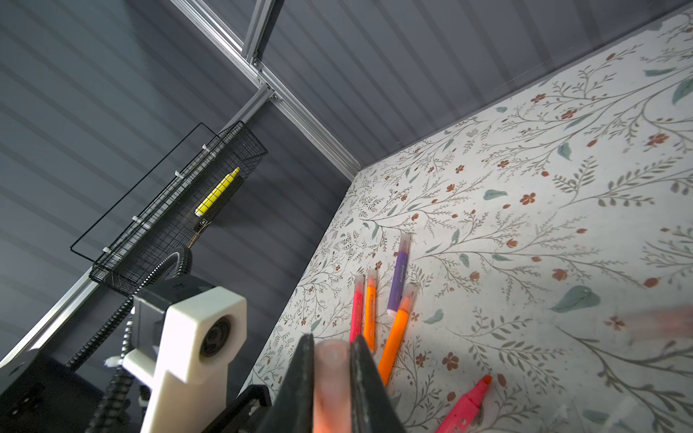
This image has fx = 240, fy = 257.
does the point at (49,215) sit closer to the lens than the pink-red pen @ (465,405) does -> no
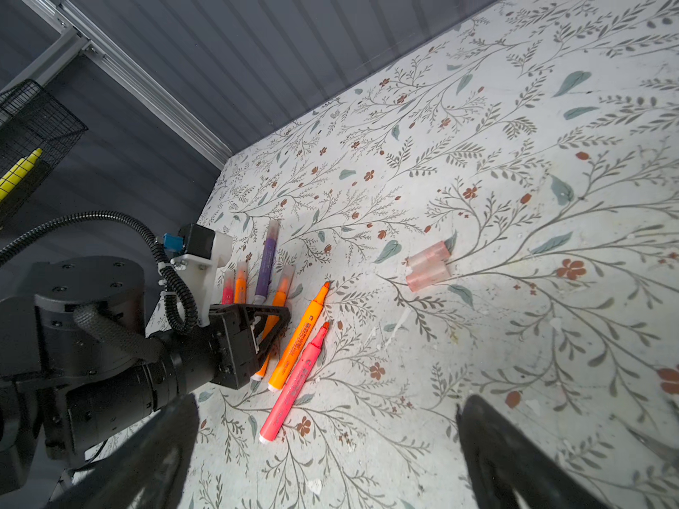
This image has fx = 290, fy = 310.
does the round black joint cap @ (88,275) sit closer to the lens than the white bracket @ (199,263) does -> yes
